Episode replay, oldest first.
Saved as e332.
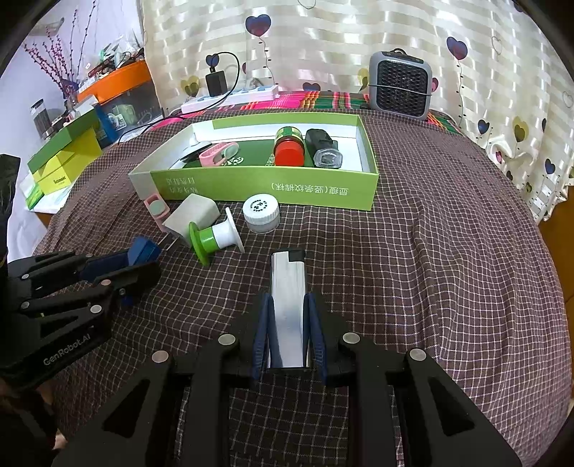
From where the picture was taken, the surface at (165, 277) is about 146 mm away.
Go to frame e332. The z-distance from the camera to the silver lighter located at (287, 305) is 110 mm.
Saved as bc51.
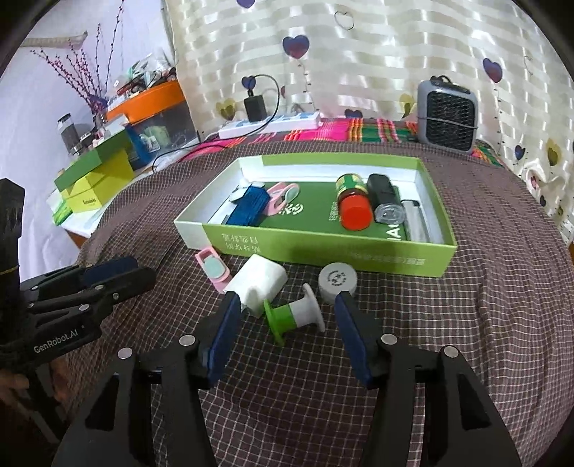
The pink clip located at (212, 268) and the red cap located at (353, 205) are 126 mm apart.
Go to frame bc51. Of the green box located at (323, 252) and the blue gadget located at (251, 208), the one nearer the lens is the green box.
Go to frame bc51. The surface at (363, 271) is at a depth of 164 mm.
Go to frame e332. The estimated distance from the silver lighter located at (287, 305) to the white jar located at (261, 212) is 72 mm.
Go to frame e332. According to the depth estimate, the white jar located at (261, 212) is 155 mm from the camera.
